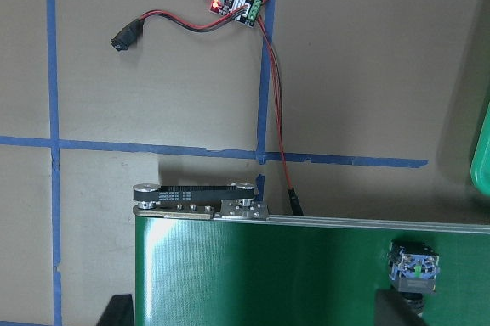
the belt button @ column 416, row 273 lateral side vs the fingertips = right
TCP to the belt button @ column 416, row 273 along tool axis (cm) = 19.6
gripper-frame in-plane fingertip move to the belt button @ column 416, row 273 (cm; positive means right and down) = 16.6, 7.0
